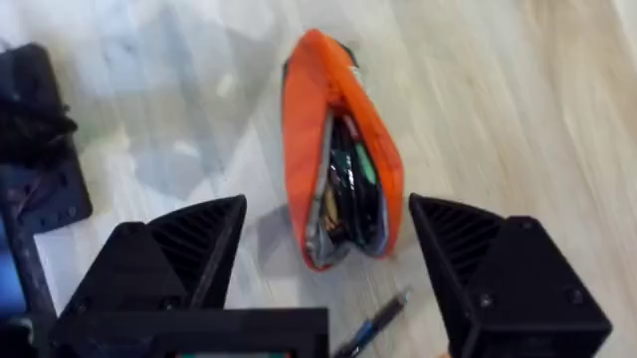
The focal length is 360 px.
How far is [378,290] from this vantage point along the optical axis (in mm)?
387

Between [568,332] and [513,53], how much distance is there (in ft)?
1.206

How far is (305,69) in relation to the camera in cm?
33.6

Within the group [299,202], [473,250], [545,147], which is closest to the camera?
[473,250]

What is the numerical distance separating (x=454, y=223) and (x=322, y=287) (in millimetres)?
261

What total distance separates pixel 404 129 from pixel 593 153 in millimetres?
201

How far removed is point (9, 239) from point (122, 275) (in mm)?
389

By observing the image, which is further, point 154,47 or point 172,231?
point 154,47

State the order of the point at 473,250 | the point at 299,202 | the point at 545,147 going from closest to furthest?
the point at 473,250 < the point at 299,202 < the point at 545,147

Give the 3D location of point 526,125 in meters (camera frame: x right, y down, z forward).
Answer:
(0.217, -0.052, 0.389)

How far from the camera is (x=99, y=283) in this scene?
0.114 m

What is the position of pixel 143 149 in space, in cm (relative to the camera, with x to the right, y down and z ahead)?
(-19.7, -2.7, 40.0)

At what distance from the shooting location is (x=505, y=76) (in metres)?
0.392

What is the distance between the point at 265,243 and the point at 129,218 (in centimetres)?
15.1

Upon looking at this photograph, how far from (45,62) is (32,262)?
0.220 m

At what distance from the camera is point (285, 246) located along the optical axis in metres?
0.392

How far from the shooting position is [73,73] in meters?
0.406

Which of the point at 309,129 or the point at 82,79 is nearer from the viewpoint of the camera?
the point at 309,129

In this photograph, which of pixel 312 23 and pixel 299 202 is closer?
pixel 299 202

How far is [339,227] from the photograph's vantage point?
14.28 inches

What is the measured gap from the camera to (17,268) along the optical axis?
39.0 cm

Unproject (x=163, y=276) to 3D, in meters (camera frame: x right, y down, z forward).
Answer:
(-0.051, 0.033, 0.116)

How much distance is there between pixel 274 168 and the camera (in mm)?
395
